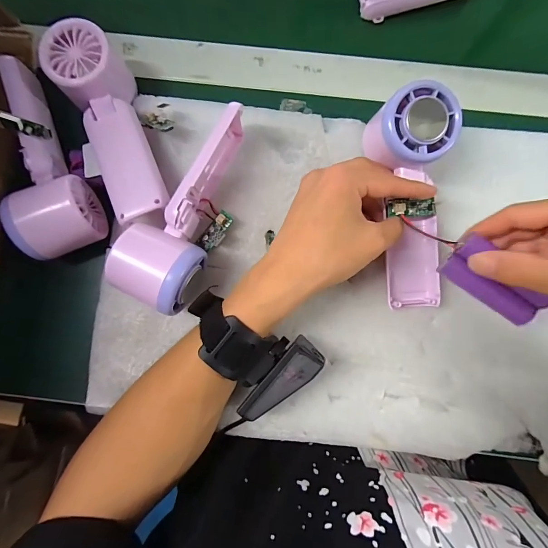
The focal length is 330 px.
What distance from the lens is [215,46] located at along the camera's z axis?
31.4 centimetres

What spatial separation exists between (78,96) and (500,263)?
335 millimetres

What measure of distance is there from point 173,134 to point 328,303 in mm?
200

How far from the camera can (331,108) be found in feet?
0.998

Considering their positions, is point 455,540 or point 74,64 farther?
point 74,64

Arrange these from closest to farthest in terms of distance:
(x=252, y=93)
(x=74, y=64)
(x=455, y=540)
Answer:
(x=455, y=540)
(x=74, y=64)
(x=252, y=93)

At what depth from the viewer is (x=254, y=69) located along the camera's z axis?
1.013 feet

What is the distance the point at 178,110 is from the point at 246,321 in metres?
0.206

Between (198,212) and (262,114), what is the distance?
10.6 cm

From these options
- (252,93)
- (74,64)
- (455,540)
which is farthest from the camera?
(252,93)

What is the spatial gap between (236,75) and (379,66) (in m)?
0.134

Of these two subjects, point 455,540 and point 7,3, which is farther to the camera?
point 7,3

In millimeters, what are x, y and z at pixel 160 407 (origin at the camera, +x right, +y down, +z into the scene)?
(-77, 90, 222)

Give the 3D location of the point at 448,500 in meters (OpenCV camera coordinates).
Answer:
(0.107, 0.138, 0.201)

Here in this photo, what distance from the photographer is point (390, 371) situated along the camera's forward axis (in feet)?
0.895

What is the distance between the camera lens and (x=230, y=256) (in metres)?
0.283

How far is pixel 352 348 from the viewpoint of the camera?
0.901ft

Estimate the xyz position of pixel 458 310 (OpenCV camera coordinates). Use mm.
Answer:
(155, 31, 277)

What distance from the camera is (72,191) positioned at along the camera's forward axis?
0.826 feet

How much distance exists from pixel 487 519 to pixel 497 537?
1.1 centimetres

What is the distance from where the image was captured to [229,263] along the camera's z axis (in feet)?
0.930

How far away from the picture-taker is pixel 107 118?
0.265 metres
